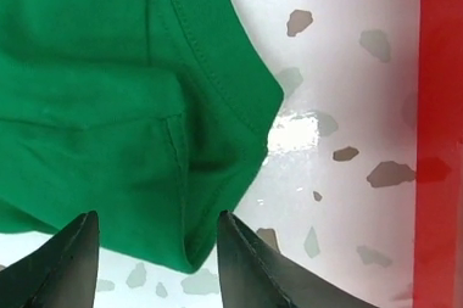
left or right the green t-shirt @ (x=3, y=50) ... Left
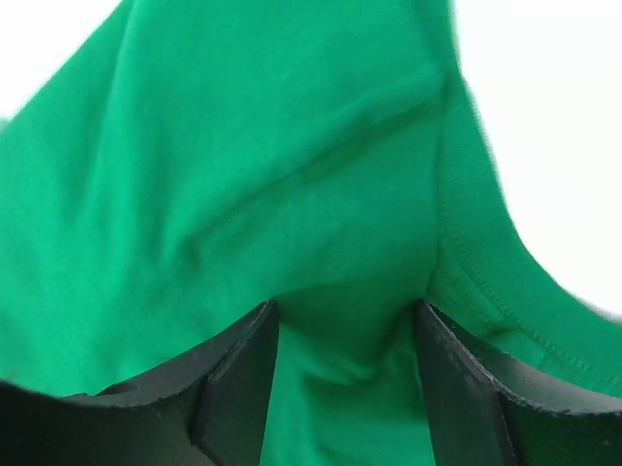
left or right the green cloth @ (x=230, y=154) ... Left
